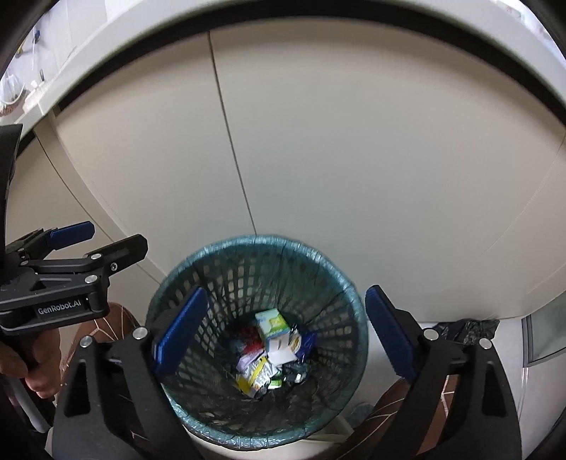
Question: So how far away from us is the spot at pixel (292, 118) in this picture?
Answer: About 178 millimetres.

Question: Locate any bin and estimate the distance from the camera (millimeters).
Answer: (255, 244), 316 millimetres

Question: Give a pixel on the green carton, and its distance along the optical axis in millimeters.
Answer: (271, 324), 402 millimetres

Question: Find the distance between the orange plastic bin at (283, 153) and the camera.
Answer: Not visible.

